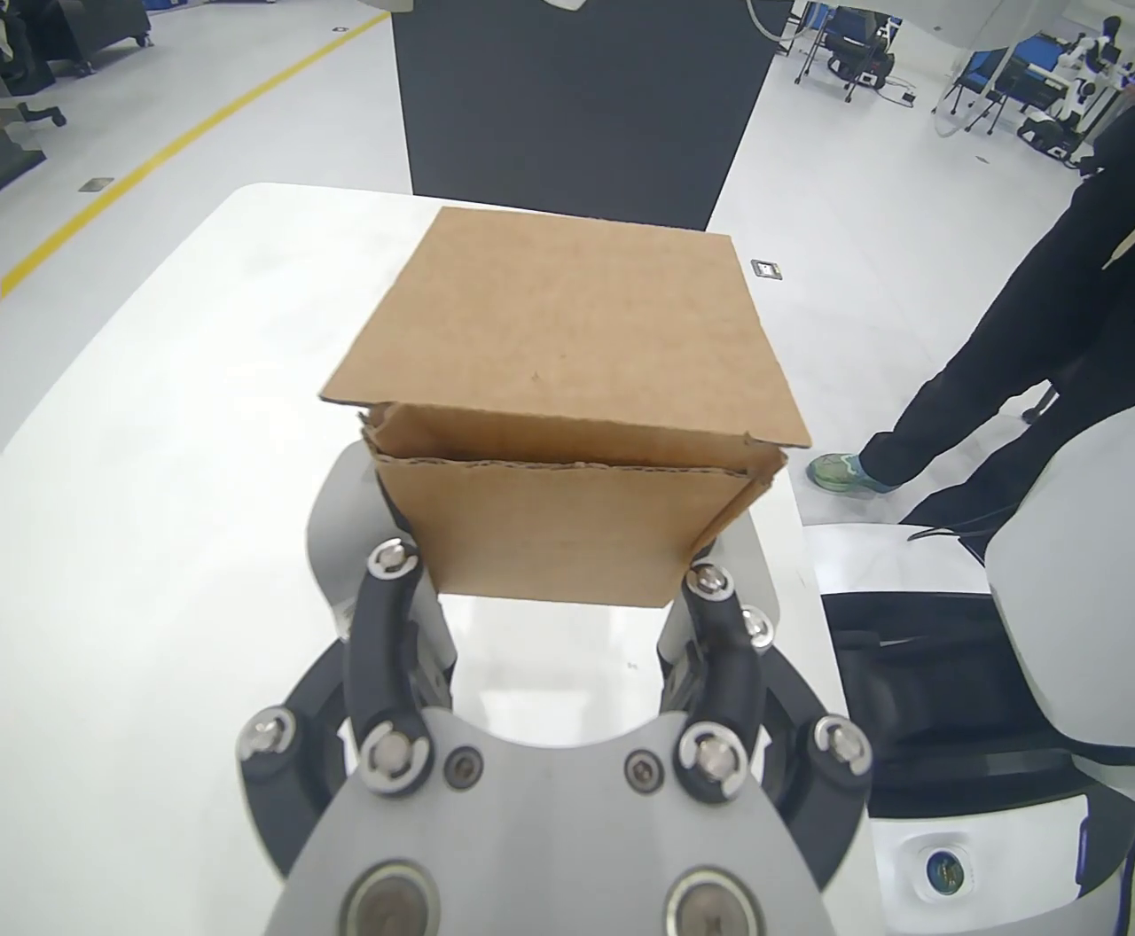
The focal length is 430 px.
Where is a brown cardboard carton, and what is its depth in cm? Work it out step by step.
Position in the image: (577, 398)
Edge pixels: (324, 390), (804, 427)
Size in pixels = √((804 − 324)² + (427 − 390)²) = 481 px
Actual size ≈ 8.3 cm
Distance from the camera = focal length × actual size ÷ size in pixels = 430 × 8.3 ÷ 481 = 7.4 cm
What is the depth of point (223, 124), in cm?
201.1
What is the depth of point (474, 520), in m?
0.091
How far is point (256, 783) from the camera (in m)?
0.063
